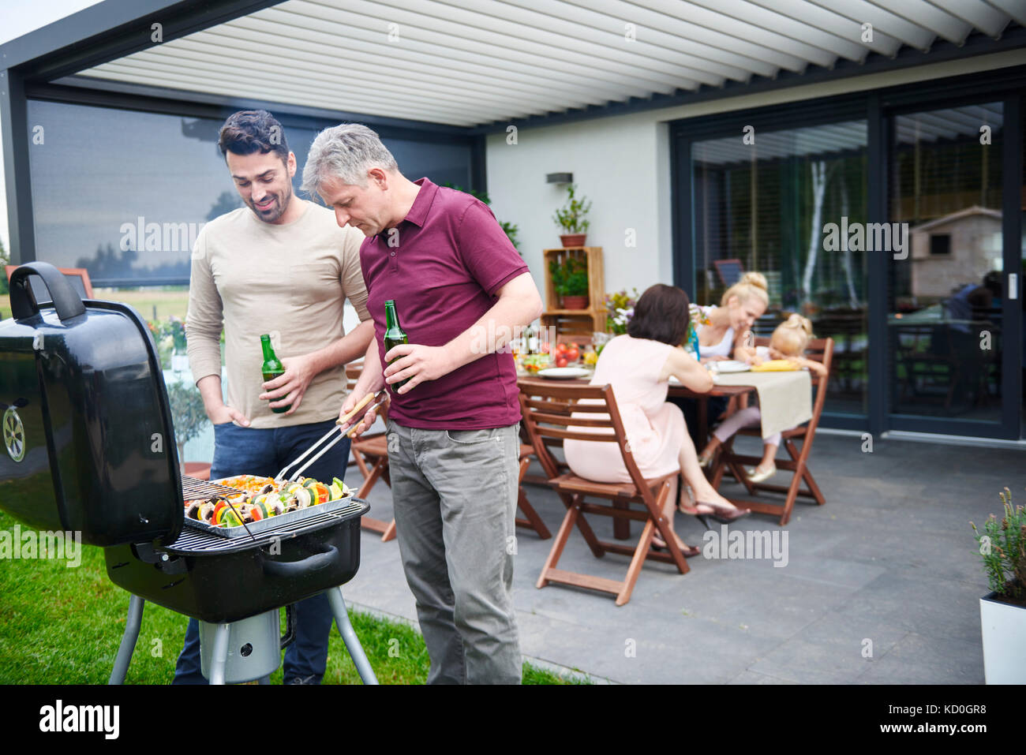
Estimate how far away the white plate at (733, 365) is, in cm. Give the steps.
Edge pixels: (710, 367), (751, 367)
Real span ≈ 22.8 cm
Span in pixels = 751 - 710 = 41 px
Focal length ≈ 890 px
Distance from the camera = focal length · real span / span in pixels = 890 · 22.8 / 41 = 494.9 cm
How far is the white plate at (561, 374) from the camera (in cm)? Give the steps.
Edge pixels: (537, 373), (592, 373)
Real span ≈ 30.9 cm
Span in pixels = 592 - 537 = 55 px
Distance from the camera = focal length · real span / span in pixels = 890 · 30.9 / 55 = 500.0 cm
